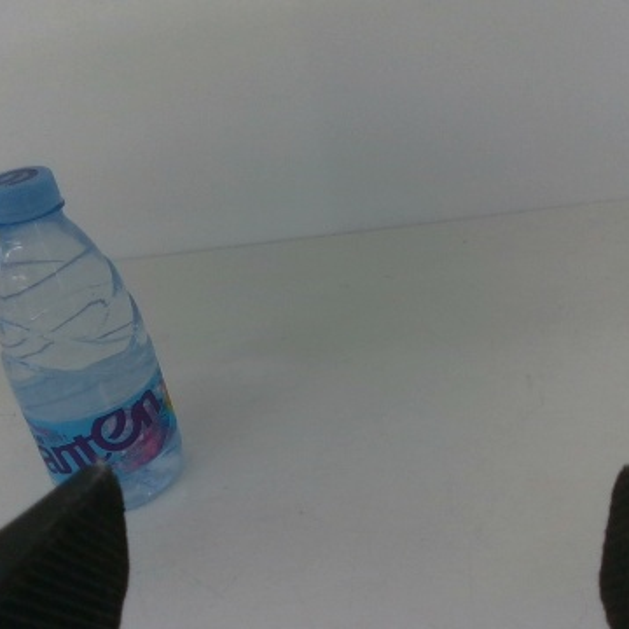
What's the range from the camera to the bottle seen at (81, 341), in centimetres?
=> 34.0
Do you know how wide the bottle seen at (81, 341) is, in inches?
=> 2.5
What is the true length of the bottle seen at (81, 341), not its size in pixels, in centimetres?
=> 16.6
